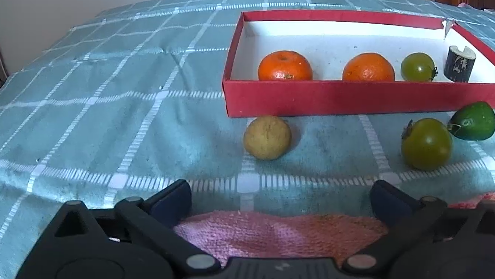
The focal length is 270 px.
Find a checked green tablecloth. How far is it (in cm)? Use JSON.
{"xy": [105, 89], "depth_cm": 25.5}
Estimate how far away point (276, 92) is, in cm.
19.8
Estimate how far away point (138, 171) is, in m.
0.165
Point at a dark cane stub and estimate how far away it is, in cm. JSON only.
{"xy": [459, 64], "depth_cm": 25.0}
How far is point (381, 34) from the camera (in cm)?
35.6
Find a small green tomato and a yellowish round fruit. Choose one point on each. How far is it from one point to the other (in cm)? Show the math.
Small green tomato: pixel (418, 66), depth ≈ 23.8 cm
Yellowish round fruit: pixel (267, 137), depth ≈ 16.5 cm
Gap across the image ≈ 15.3 cm
Depth gap = 23.8 - 16.5 = 7.3 cm
Distance = sqrt(gap across the image^2 + depth gap^2) = sqrt(15.3^2 + 7.3^2) = 17.0 cm
